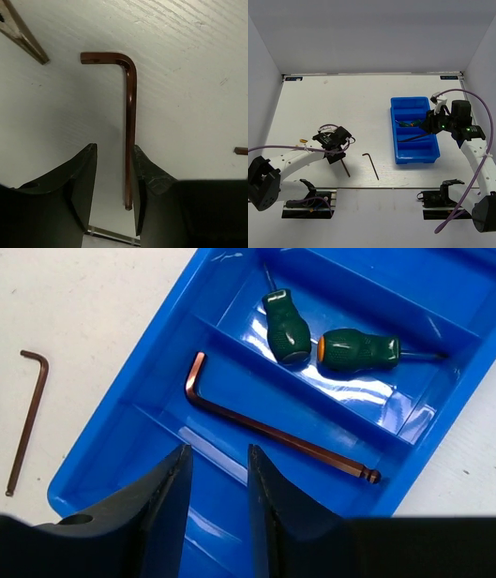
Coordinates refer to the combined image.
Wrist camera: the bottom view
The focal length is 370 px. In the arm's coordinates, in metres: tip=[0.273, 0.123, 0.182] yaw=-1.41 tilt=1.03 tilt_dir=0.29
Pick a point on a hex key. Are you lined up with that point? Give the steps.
Hex key: at (270, 431)
Where the gripper would land if it went straight down: (269, 456)
Offset right in the image: about 0.004 m
Offset up in the image: about 0.020 m
Image right, in the arm's axes = (cos(yaw), sin(yaw)) = (cos(-1.41), sin(-1.41)) = (0.160, -0.987)
Image up, in the arm's axes = (-sin(yaw), cos(yaw)) = (0.987, 0.160)
Move = offset right * image right + offset up * image up = 0.004 * (0.160, -0.987) + 0.020 * (0.987, 0.160) = (0.020, -0.001) m
Goal = tip + move = (0.273, 0.123) + (0.020, -0.001) = (0.293, 0.122) m
Length of the move = sqrt(0.020^2 + (-0.001)^2) = 0.02002 m
Lined up (within 0.02 m)? 0.02002 >= 0.02, so no
